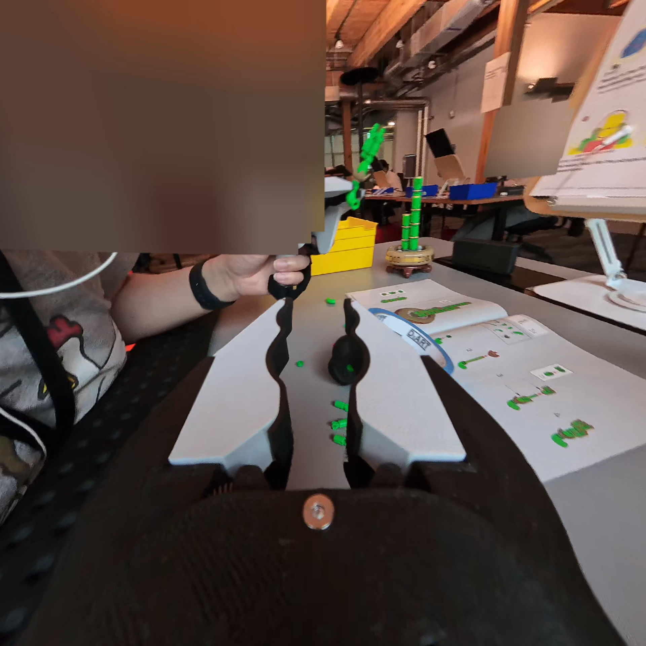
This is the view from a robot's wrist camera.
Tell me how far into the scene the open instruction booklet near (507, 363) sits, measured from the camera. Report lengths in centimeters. The open instruction booklet near (507, 363) sits about 28.5 centimeters away.
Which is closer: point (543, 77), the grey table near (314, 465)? The grey table near (314, 465), I think.
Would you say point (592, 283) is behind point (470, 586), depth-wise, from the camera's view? yes
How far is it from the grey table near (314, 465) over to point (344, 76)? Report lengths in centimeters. ~373.2 centimeters
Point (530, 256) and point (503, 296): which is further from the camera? The farther one is point (530, 256).
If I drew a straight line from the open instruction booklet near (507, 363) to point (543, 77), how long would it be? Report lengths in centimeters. That's roughly 686.6 centimeters.
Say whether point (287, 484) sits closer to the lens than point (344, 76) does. yes
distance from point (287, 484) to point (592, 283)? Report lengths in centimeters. My estimate is 56.3 centimeters.
